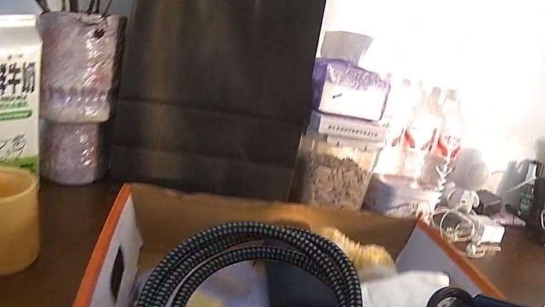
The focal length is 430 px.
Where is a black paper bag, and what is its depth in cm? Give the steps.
Location: (212, 109)
Endpoints: (122, 65), (311, 94)
Span in pixels = sqrt((311 - 122)^2 + (94 - 65)^2) = 191 px
Physical span ≈ 25.5 cm
Distance from the camera = focal length * physical span / span in pixels = 430 * 25.5 / 191 = 57.4 cm
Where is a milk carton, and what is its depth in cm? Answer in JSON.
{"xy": [10, 73], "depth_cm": 44.9}
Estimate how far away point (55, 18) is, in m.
0.47
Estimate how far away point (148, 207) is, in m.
0.43
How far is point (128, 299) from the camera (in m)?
0.35
